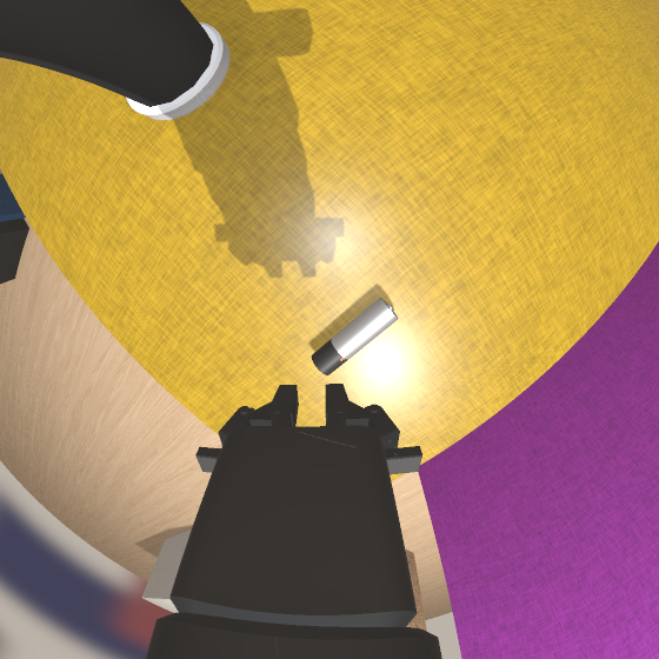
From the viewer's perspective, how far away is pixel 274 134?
0.575 feet

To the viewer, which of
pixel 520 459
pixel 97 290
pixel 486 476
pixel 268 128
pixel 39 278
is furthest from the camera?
pixel 39 278

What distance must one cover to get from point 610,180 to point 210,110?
0.369 m

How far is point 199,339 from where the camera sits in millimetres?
235

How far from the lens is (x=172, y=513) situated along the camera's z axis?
143.2cm

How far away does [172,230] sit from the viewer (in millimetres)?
201

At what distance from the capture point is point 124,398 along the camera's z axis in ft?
3.569

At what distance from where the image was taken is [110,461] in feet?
4.217

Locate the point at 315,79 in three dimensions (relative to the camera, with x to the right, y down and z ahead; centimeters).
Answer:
(-1.0, -18.2, 15.8)

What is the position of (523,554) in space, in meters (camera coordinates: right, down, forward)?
(0.338, 0.394, 0.322)

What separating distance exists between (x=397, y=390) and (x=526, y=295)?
0.144m

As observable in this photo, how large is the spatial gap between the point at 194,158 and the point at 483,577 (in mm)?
709

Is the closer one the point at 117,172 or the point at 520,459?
the point at 117,172

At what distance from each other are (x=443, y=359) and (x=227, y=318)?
0.603 feet

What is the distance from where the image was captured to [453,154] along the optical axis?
17.6 cm

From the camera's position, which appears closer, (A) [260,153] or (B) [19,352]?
(A) [260,153]

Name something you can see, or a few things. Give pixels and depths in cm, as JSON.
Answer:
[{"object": "battery", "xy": [354, 337], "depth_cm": 20.9}]

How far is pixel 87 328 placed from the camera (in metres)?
0.965
